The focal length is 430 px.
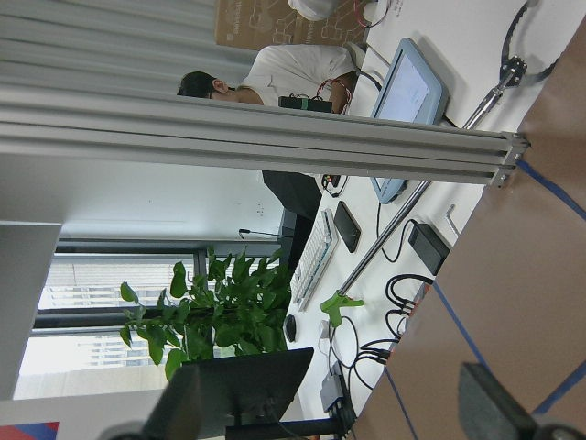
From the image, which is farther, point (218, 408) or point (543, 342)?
point (218, 408)

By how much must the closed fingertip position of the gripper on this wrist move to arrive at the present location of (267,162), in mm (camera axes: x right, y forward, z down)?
(-40, 285, -117)

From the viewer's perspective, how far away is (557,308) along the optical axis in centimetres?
46.8

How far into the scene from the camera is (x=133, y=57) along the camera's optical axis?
10.196 ft

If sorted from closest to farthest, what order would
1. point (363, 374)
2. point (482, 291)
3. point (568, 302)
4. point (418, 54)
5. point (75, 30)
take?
point (568, 302)
point (482, 291)
point (418, 54)
point (363, 374)
point (75, 30)

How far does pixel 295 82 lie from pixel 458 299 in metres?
1.111

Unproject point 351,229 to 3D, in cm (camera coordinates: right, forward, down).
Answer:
(15.1, 114.7, 2.6)

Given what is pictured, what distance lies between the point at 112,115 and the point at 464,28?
0.634 metres

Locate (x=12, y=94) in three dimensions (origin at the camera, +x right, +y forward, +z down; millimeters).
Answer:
(-234, 351, -104)

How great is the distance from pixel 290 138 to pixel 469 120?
14.93 inches

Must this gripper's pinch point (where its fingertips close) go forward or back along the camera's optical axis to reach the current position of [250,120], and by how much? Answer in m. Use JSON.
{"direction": "forward", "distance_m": 0.254}

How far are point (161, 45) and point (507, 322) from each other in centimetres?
317.2

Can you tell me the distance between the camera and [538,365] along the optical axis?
1.606 ft

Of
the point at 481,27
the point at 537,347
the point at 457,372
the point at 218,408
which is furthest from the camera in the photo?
the point at 218,408

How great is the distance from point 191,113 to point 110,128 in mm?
74

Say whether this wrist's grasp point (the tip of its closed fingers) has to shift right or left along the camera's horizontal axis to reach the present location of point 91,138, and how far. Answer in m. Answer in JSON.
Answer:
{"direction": "left", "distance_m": 0.197}

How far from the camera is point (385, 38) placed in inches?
39.98

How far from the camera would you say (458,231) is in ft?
2.434

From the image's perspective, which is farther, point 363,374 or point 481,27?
point 363,374

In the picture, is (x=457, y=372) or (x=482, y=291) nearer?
(x=482, y=291)

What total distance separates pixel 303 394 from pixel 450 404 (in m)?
0.945

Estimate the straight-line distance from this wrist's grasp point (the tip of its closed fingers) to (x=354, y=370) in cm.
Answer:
96.4

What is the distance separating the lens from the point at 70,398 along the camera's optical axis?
2.435 meters

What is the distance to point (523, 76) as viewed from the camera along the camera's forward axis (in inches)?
23.78

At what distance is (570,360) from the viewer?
17.74 inches

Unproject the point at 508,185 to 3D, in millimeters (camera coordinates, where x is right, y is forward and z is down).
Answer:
(269, 535, -43)

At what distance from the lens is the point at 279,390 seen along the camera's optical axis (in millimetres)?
1118
